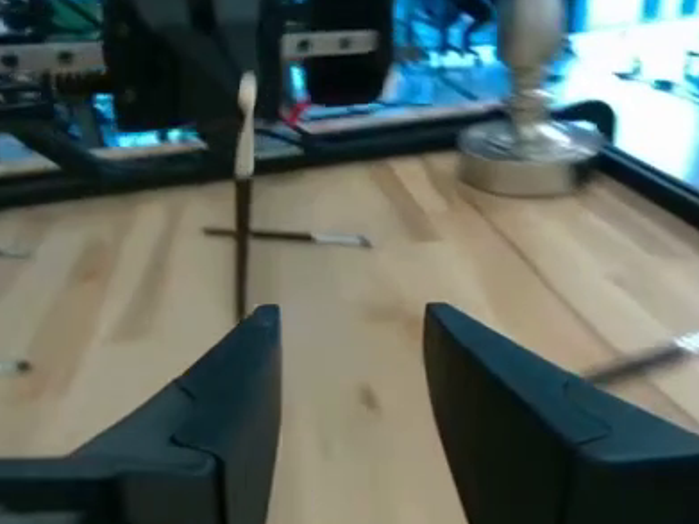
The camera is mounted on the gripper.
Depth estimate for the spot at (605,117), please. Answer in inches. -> 25.3 in
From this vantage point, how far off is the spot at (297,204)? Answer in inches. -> 21.9 in
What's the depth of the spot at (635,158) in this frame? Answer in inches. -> 21.7 in
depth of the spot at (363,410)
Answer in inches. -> 12.2 in
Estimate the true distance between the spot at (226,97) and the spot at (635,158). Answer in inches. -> 18.9 in
